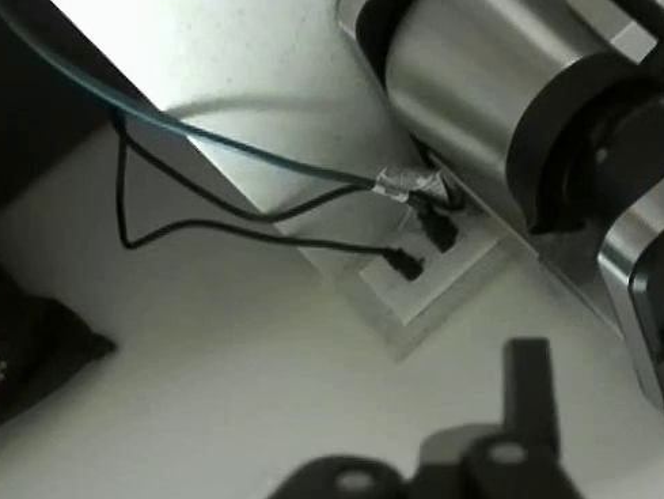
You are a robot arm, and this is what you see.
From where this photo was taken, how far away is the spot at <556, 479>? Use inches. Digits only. 4.5
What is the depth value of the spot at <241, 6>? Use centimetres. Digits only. 71.1
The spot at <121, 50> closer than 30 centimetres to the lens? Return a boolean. False
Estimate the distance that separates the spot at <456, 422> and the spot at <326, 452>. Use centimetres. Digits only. 12.4
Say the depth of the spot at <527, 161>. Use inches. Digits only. 26.2
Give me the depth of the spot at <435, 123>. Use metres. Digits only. 0.735
